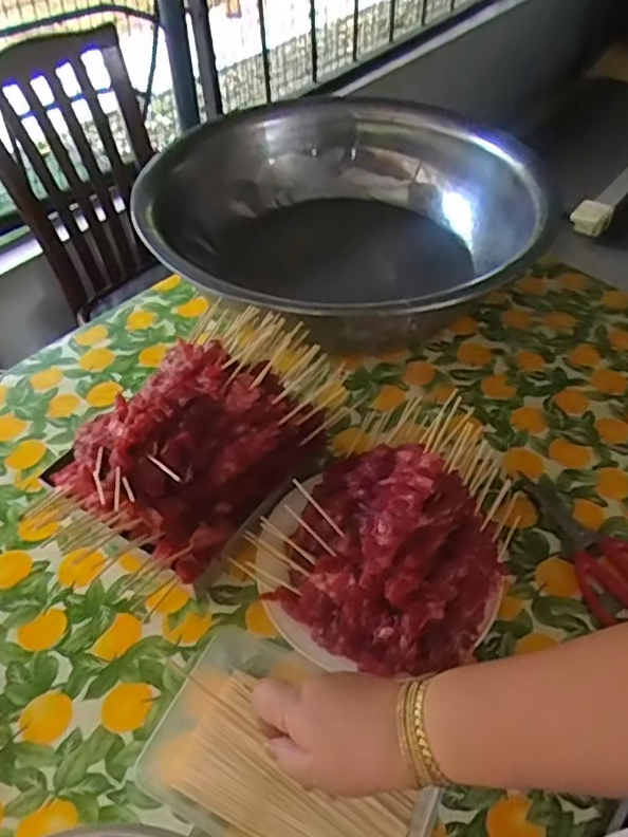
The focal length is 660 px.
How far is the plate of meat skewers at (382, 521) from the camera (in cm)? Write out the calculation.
Edge pixels: (409, 404), (409, 676)
Physical size ≈ 28.6 cm
Size in pixels = 676 − 404 = 272 px
Depth = focal length × physical size ÷ size in pixels = 660 × 28.6 ÷ 272 = 69.4 cm
